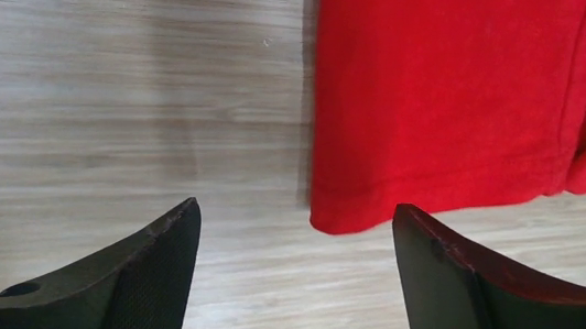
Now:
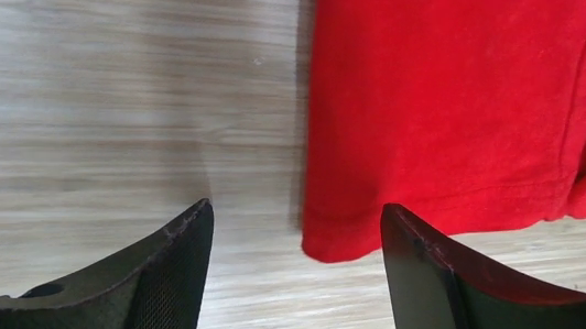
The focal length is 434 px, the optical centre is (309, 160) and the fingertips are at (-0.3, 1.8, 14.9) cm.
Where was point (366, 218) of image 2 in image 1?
[372, 192]
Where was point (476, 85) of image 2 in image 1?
[475, 63]
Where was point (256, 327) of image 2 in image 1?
[268, 299]
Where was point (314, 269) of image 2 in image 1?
[323, 242]
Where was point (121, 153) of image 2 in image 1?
[139, 131]
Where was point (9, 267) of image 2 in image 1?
[41, 240]
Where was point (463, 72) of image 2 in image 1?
[462, 50]
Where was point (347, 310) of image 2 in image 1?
[355, 284]
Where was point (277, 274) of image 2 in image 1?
[287, 248]
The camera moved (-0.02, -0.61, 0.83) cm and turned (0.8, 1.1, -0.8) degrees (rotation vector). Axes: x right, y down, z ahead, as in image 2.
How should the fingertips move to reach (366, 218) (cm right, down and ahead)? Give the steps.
Same point in image 1: (372, 192)
Lens distortion: small
Without the rotation = (372, 192) rotated by (-0.8, -1.1, 0.8) degrees = (363, 199)
Parallax in y = 199 - 218 = -19 px
Pixels from centre = 199 - 160 = 39 px
Depth = (focal length * move down - pixels from centre * move ahead) / parallax = (434 * (-0.61) - 39 * 0.83) / (-19) = (-264.74 - 32.37) / (-19) = -297.11 / (-19) = 15.6 cm
Right of the camera = (x - centre x) * depth / focal length = (366 - 309) * 15.6 / 434 = 2.0 cm
Down from the camera = (y - centre y) * depth / focal length = (218 - 160) * 15.6 / 434 = 2.1 cm
From the fingertips = (right, down, depth) - fingertips = (2.0, 2.1, 15.6) - (-0.3, 1.8, 14.9) = (2.3, 0.3, 0.7) cm
Between the fingers? maybe
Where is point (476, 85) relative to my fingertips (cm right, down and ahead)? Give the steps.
Same point in image 1: (475, 63)
Lens distortion: small
Without the rotation = (475, 63) rotated by (-0.8, -1.1, 0.8) degrees = (466, 72)
Parallax in y = 72 - 85 = -13 px
Pixels from centre = 72 - 160 = -88 px
Depth = (focal length * move down - pixels from centre * move ahead) / parallax = (434 * (-0.61) - (-88) * 0.83) / (-13) = (-264.74 - (-73.04)) / (-13) = -191.7 / (-13) = 14.7 cm
Right of the camera = (x - centre x) * depth / focal length = (476 - 309) * 14.7 / 434 = 5.7 cm
Down from the camera = (y - centre y) * depth / focal length = (85 - 160) * 14.7 / 434 = -2.5 cm
From the fingertips = (right, down, depth) - fingertips = (5.7, -2.5, 14.7) - (-0.3, 1.8, 14.9) = (6.0, -4.3, -0.2) cm
Between the fingers? no
